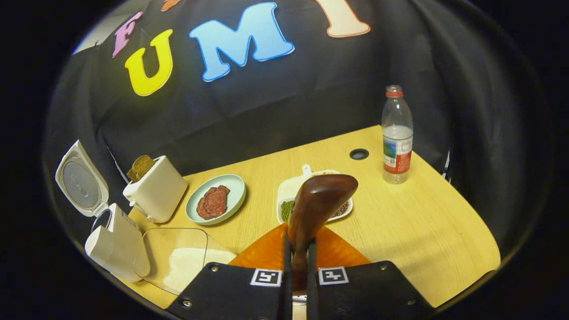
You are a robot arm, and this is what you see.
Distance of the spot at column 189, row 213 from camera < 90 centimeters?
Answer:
yep
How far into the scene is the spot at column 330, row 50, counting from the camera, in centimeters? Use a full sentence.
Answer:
Seen from the camera, the spot at column 330, row 50 lies at a depth of 44.3 centimeters.
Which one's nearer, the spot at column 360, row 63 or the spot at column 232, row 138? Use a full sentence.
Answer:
Measured from the camera, the closer of the spot at column 360, row 63 and the spot at column 232, row 138 is the spot at column 360, row 63.
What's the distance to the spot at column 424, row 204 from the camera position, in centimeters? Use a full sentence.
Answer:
The scene depth at the spot at column 424, row 204 is 23.3 centimeters.
